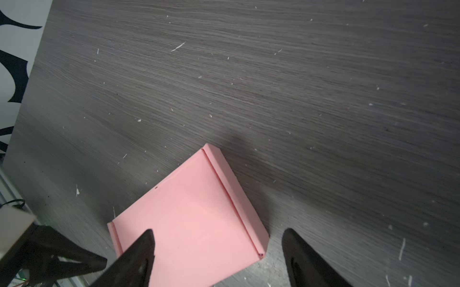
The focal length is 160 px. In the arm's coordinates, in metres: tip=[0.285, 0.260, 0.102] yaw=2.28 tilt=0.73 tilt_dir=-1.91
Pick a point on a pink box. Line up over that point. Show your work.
Pink box: at (197, 210)
Where the gripper would land: (240, 216)
Offset right in the image ≈ -0.041 m
Offset up in the image ≈ 0.003 m
Image right, in the arm's axes = (cos(yaw), sin(yaw)) = (cos(2.28), sin(2.28)) = (-0.651, 0.759)
Image up, in the arm's axes = (-sin(yaw), cos(yaw)) = (-0.759, -0.651)
Move = offset right × image right + offset up × image up = -0.041 × (-0.651, 0.759) + 0.003 × (-0.759, -0.651) = (0.024, -0.033) m
Target = tip + move = (0.285, 0.260) + (0.024, -0.033) = (0.309, 0.227) m
Length of the move = √(0.024² + (-0.033)²) = 0.041 m
Lined up before the move (within 0.02 m)? 0.041 ≥ 0.02, so no
